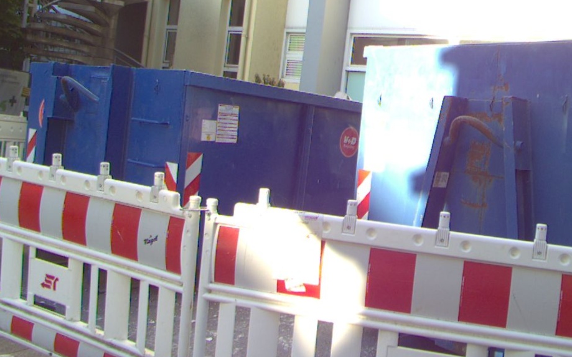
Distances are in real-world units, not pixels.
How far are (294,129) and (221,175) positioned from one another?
89cm

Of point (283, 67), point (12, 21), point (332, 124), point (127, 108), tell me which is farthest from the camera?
point (283, 67)

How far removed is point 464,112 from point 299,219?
88.6 inches

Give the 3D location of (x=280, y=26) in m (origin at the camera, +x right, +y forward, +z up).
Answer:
(-0.09, 13.12, 3.09)

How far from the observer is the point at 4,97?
12976 millimetres

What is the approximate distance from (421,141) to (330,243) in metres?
2.18

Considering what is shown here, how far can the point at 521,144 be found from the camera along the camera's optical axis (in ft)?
11.0

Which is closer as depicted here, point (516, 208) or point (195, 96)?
point (516, 208)

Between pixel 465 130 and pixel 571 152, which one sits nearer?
pixel 571 152

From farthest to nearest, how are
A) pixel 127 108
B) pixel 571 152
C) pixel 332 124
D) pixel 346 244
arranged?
pixel 346 244, pixel 332 124, pixel 127 108, pixel 571 152

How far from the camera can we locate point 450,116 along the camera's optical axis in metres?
3.73

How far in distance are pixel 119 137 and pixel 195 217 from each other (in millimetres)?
882

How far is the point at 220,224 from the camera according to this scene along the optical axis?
16.8ft

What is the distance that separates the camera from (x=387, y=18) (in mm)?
11619

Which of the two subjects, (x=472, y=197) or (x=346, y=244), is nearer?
(x=472, y=197)

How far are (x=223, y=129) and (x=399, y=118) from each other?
57.5 inches

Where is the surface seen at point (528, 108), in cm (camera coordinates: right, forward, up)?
(143, 344, 40)

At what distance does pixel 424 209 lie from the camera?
3845 mm

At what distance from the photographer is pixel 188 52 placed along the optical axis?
1367 cm

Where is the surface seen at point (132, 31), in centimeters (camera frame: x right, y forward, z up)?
(-364, 1568, 345)

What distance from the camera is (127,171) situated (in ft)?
16.8

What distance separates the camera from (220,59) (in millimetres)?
13318

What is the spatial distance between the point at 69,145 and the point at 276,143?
1834 millimetres
